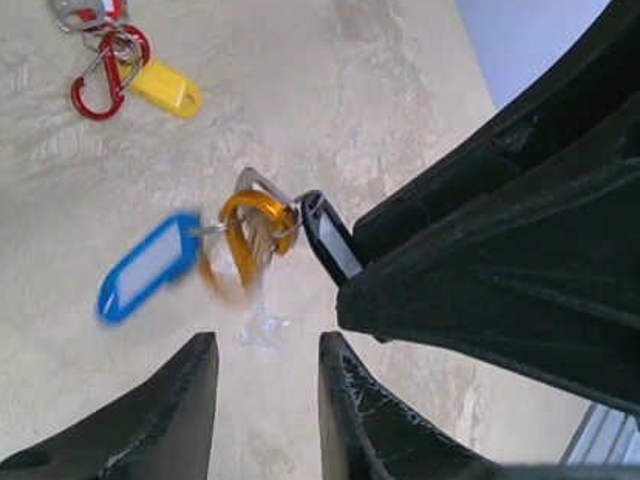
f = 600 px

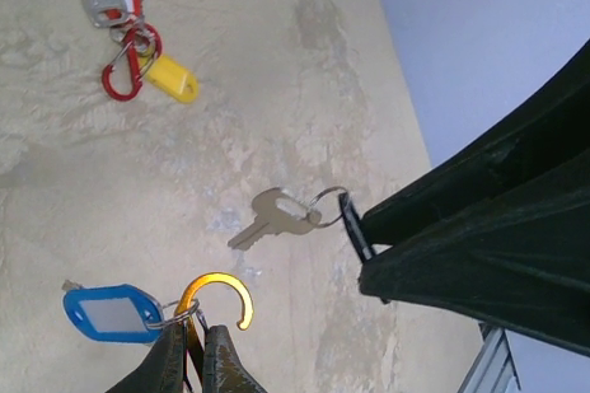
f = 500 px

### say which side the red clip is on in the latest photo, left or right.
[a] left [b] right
a

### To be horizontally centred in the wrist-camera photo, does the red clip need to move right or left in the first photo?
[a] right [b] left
a

